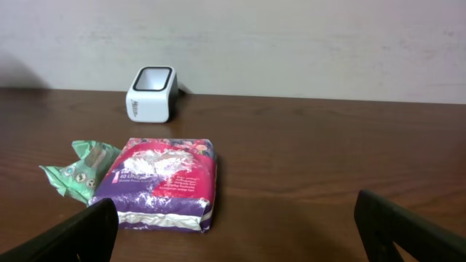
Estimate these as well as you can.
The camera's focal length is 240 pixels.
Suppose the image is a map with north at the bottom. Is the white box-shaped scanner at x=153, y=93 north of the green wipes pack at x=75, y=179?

No.

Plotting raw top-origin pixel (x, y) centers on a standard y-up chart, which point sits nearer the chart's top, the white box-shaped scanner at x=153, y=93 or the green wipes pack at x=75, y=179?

The green wipes pack.

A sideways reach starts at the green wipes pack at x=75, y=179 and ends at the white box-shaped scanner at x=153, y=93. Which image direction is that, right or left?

Right.

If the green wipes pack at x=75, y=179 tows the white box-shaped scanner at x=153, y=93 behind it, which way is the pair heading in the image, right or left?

Left.

